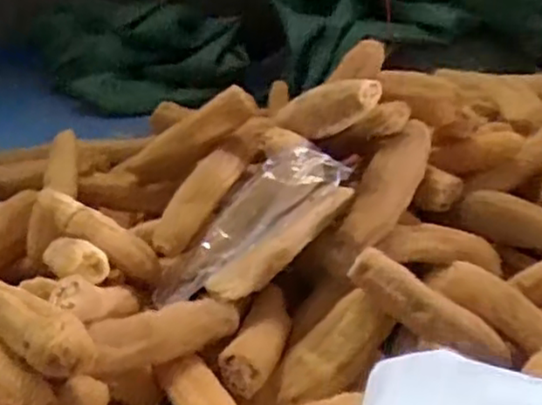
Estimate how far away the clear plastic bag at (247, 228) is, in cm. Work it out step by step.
Edge pixels: (152, 298), (333, 158)
True size ≈ 33.4 cm
Apparent size = √((333 − 152)² + (298 − 158)²) = 229 px
Focal length ≈ 700 px
Distance = focal length × true size ÷ apparent size = 700 × 33.4 ÷ 229 = 102.1 cm
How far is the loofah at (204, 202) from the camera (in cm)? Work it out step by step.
Edge pixels: (231, 152), (156, 251)
True size ≈ 19.4 cm
Apparent size = √((231 − 156)² + (251 − 152)²) = 124 px
Distance = focal length × true size ÷ apparent size = 700 × 19.4 ÷ 124 = 109.5 cm
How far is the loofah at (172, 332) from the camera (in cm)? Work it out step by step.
Edge pixels: (97, 350), (239, 316)
True size ≈ 19.2 cm
Apparent size = √((239 − 97)² + (350 − 316)²) = 146 px
Distance = focal length × true size ÷ apparent size = 700 × 19.2 ÷ 146 = 92.1 cm
